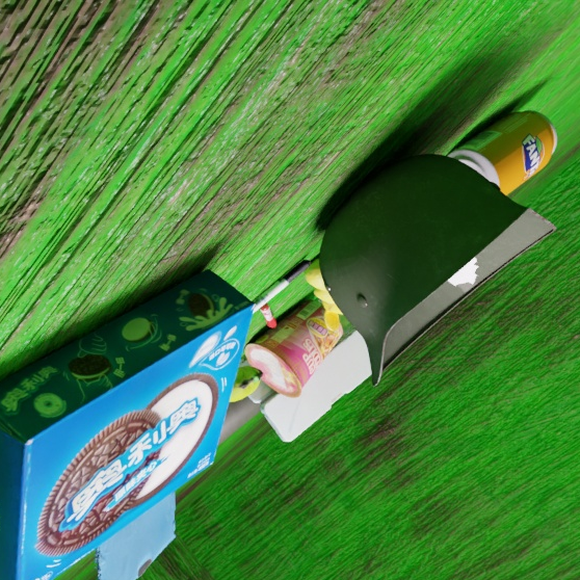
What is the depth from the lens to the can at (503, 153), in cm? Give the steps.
Edge pixels: (448, 156), (557, 137)
Actual span across the view ≈ 13.3 cm
Span in the image = √((557 − 448)² + (156 − 137)²) = 111 px
Focal length ≈ 950 px
Distance = focal length × actual span ÷ span in the image = 950 × 13.3 ÷ 111 = 113.8 cm
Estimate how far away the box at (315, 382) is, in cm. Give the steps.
Edge pixels: (260, 411), (358, 333)
Actual span across the view ≈ 17.7 cm
Span in the image = √((358 − 260)² + (411 − 333)²) = 125 px
Distance = focal length × actual span ÷ span in the image = 950 × 17.7 ÷ 125 = 134.5 cm
